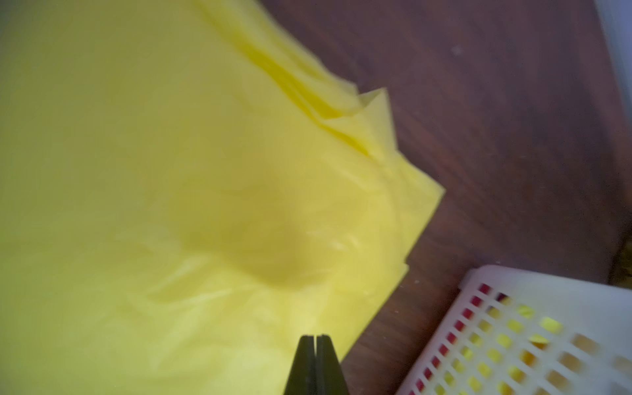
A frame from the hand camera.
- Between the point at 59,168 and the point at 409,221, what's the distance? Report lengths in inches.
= 6.5
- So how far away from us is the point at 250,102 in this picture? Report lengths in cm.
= 9.5
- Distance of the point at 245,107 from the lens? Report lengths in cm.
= 9.5
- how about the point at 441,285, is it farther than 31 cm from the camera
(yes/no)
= no
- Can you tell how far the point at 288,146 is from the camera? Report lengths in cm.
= 10.3
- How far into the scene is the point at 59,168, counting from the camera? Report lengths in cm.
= 7.9
